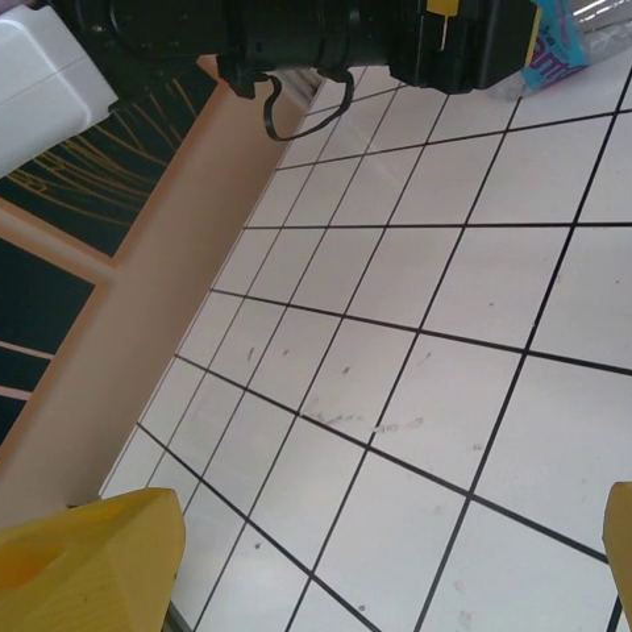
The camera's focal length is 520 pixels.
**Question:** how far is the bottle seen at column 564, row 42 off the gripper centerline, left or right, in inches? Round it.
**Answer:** Right by 5 in

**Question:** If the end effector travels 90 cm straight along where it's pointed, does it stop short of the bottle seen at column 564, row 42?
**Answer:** No

